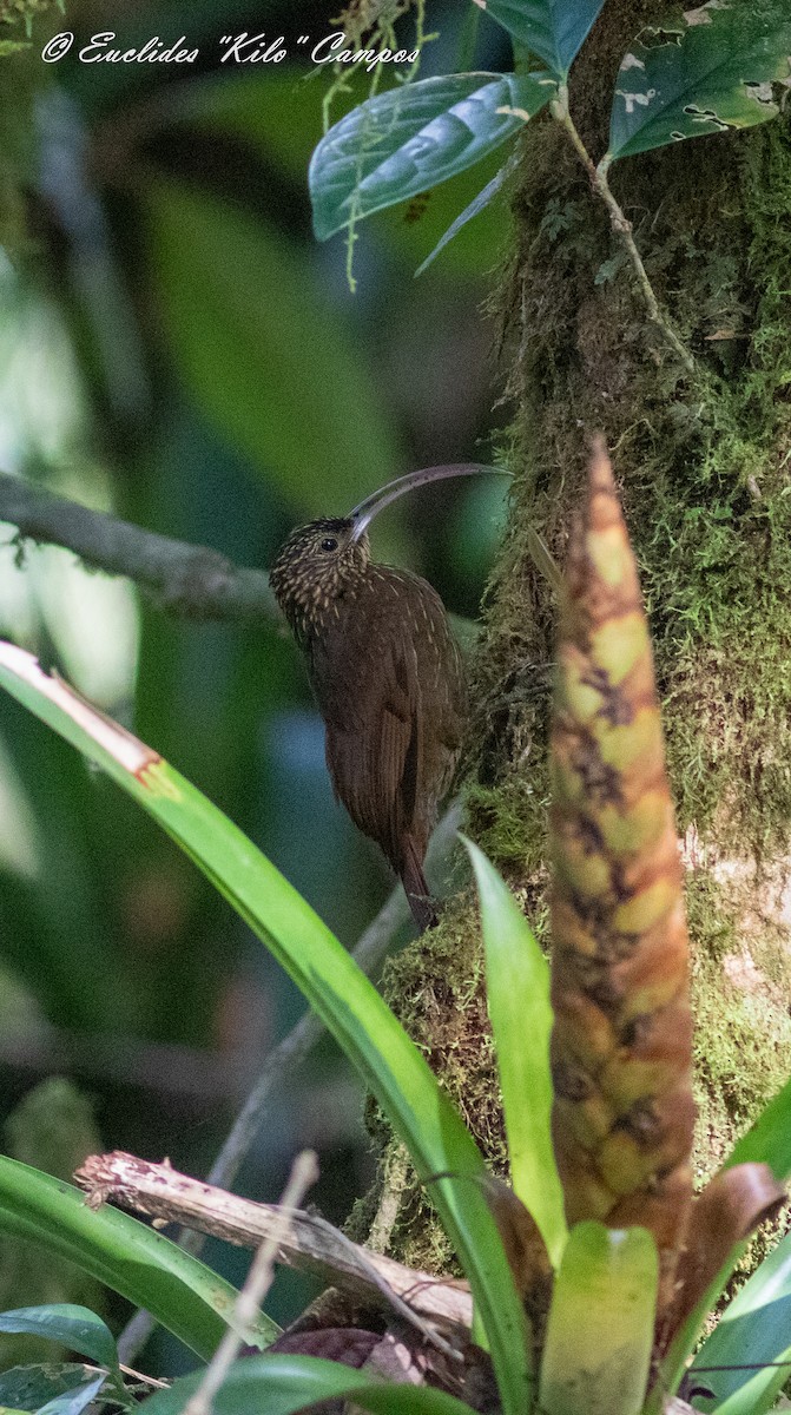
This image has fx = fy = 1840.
[INFO] farther from lens, the thin stem at [620, 226] or the bare twig at [290, 1246]: the thin stem
[INFO] depth to the green leaf at [520, 1048]: 602 millimetres
[INFO] camera range to the point at [678, 710]: 751 millimetres
